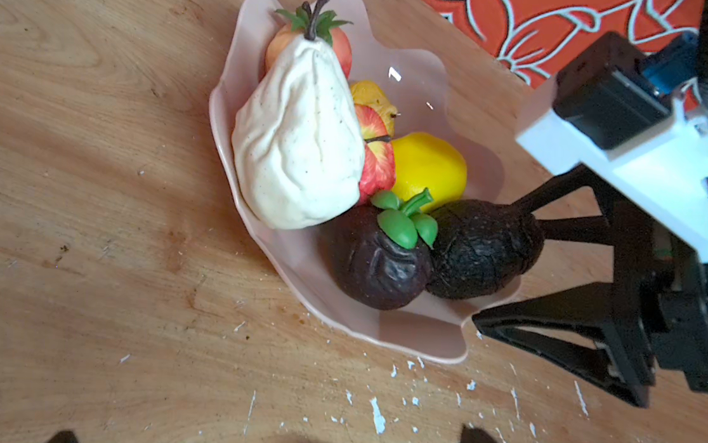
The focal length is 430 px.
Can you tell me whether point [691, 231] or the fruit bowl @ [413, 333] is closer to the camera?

Looks like point [691, 231].

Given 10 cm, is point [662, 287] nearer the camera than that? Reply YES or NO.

NO.

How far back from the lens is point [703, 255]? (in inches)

Somewhere near 8.2 in.

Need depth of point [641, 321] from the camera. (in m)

I'd say 0.229 m.

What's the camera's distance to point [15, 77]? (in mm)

About 203 mm from the camera.

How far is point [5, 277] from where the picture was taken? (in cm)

Around 17.1 cm.

